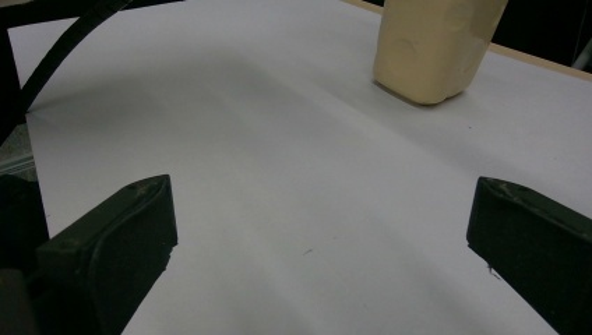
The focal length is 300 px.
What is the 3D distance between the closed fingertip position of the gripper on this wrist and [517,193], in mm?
60

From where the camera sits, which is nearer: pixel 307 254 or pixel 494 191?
pixel 494 191

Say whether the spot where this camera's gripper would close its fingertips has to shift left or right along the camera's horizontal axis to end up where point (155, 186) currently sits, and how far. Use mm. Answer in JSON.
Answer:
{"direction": "left", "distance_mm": 46}

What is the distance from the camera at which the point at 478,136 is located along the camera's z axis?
25.9 centimetres

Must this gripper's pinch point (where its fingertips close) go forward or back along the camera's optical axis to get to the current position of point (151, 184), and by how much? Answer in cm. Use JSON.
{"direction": "back", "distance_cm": 3.1}

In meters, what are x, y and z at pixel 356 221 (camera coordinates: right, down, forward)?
(0.039, 0.034, 0.193)

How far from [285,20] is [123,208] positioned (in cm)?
48.2

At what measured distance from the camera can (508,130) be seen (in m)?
0.264

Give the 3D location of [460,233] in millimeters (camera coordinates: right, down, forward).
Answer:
(101, 41, 185)

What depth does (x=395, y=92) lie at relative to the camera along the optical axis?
1.028 feet

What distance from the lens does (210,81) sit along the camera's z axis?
0.332 m

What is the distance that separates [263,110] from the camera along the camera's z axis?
28.8cm

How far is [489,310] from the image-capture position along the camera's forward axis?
15.1 centimetres

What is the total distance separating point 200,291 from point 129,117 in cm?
19.5

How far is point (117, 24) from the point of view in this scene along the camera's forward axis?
472 mm

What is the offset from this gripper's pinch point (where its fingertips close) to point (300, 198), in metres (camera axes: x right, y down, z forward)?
(-0.005, 0.015, 0.095)

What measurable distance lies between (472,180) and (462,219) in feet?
0.135

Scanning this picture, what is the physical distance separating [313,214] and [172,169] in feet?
0.370

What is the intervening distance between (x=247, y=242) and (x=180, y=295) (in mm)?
45

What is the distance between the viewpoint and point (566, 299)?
0.065 metres

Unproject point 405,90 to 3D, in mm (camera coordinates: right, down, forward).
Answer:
(106, -74, 293)

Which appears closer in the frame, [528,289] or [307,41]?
[528,289]

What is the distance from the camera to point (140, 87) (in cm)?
32.3

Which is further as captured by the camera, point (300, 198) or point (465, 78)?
point (465, 78)

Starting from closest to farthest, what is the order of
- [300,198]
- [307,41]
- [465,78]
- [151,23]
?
[300,198] → [465,78] → [307,41] → [151,23]

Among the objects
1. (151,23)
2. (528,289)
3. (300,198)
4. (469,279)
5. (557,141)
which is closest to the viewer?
(528,289)

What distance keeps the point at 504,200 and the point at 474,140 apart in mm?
206
